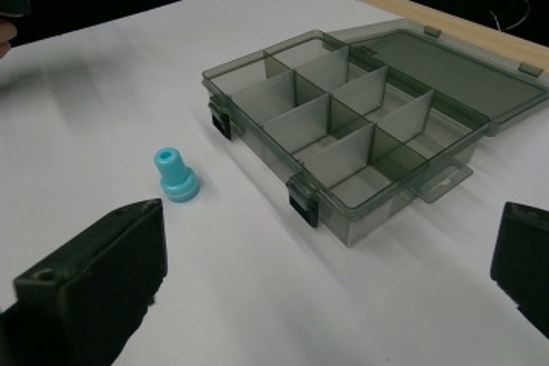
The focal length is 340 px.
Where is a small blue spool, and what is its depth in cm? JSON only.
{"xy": [179, 182], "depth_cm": 24.1}
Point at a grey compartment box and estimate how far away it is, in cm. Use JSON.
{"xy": [362, 142], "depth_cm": 23.7}
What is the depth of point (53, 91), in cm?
37.7
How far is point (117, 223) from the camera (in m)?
0.07
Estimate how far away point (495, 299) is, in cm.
18.7
